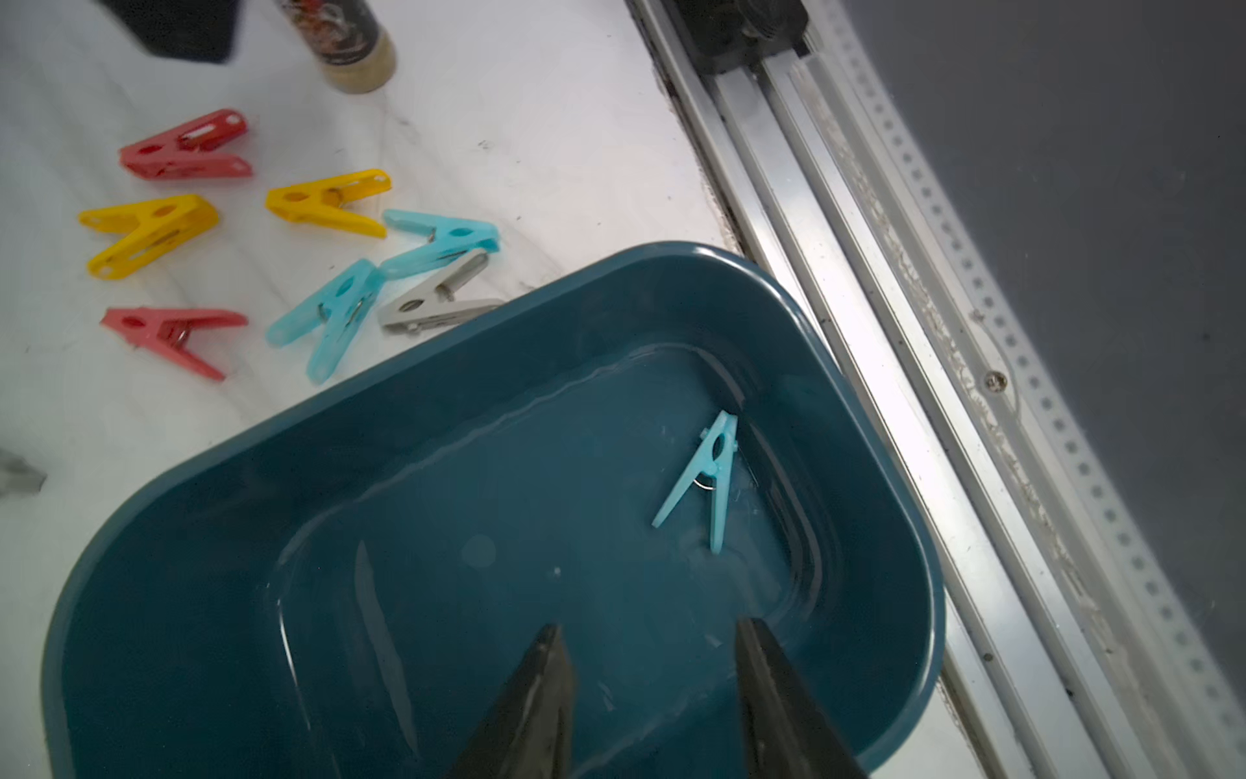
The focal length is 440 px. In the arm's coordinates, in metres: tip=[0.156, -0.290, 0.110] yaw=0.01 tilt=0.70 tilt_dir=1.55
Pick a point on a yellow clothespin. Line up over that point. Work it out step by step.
Yellow clothespin: pixel (162, 222)
Going straight down, the gripper lands at: (634, 569)
Gap right in the image ~ -0.210 m
Gap up in the image ~ 0.141 m
Image right, in the arm's axes = (cos(yaw), sin(yaw)) = (cos(0.01), sin(0.01)) = (1.000, 0.010)
Image up, in the arm's axes = (-sin(yaw), cos(yaw)) = (-0.010, 1.000)
Move = gap right * image right + gap up * image up = -0.210 * (1.000, 0.010) + 0.141 * (-0.010, 1.000) = (-0.211, 0.139) m
New position = tip + move = (0.156, -0.290) + (-0.211, 0.139) = (-0.055, -0.151) m
Distance to move = sqrt((-0.211)**2 + 0.139**2) = 0.253 m
Lined up before the move (within 0.02 m)? 0.253 >= 0.02, so no
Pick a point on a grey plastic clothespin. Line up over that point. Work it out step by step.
Grey plastic clothespin: pixel (430, 306)
Going straight down, the gripper lands at: (634, 569)
Gap right in the image ~ -0.094 m
Gap up in the image ~ 0.109 m
Image right, in the arm's axes = (cos(yaw), sin(yaw)) = (cos(0.01), sin(0.01)) = (1.000, 0.010)
Image up, in the arm's axes = (-sin(yaw), cos(yaw)) = (-0.010, 1.000)
Move = gap right * image right + gap up * image up = -0.094 * (1.000, 0.010) + 0.109 * (-0.010, 1.000) = (-0.095, 0.108) m
New position = tip + move = (0.156, -0.290) + (-0.095, 0.108) = (0.061, -0.182) m
Distance to move = sqrt((-0.095)**2 + 0.108**2) = 0.144 m
Lined up before the move (within 0.02 m)? 0.144 >= 0.02, so no
